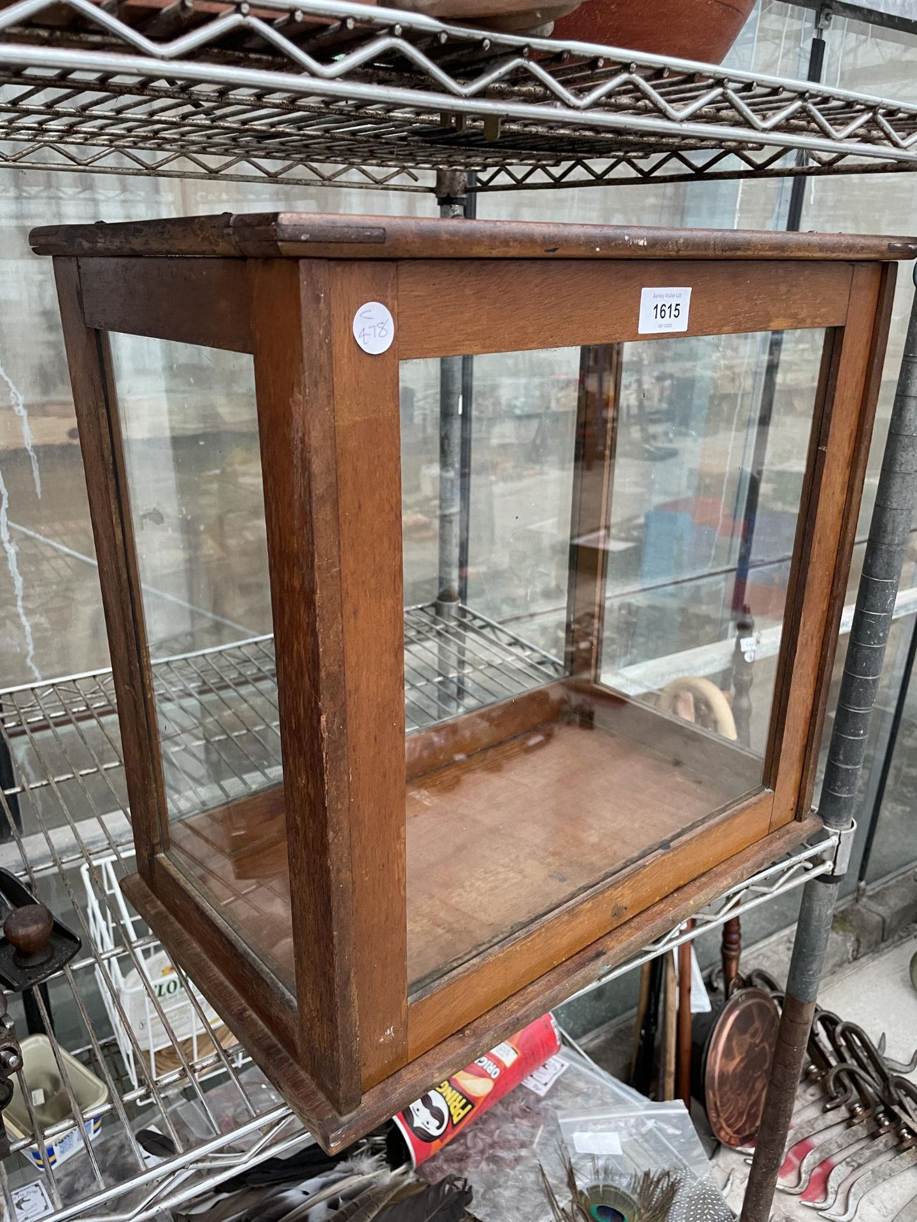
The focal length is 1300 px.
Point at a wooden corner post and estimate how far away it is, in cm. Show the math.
Location: (334, 657)
Edges: (316, 259), (352, 1109)
Span in pixels = sqrt((352 - 316)^2 + (1109 - 259)^2) = 851 px
Actual span ≈ 45.0 cm
Depth = focal length * actual span / span in pixels = 1300 * 45.0 / 851 = 68.7 cm
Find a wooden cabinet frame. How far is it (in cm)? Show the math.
Location: (363, 632)
Edges: (349, 1138), (488, 229)
Span in pixels = sqrt((488 - 349)^2 + (1138 - 229)^2) = 920 px
Actual span ≈ 52.2 cm
Depth = focal length * actual span / span in pixels = 1300 * 52.2 / 920 = 73.8 cm
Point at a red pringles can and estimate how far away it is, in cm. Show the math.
Location: (474, 1089)
Edges: (405, 1144), (555, 1025)
Span in pixels = sqrt((555 - 405)^2 + (1144 - 1025)^2) = 191 px
Actual span ≈ 19.4 cm
Depth = focal length * actual span / span in pixels = 1300 * 19.4 / 191 = 132.0 cm
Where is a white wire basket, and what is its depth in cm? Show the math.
Location: (138, 990)
Edges: (85, 865), (204, 1075)
Span in pixels = sqrt((204 - 85)^2 + (1075 - 865)^2) = 241 px
Actual span ≈ 23.7 cm
Depth = focal length * actual span / span in pixels = 1300 * 23.7 / 241 = 127.8 cm
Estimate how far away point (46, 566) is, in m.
1.24
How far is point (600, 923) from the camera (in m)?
0.89
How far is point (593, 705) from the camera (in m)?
1.12
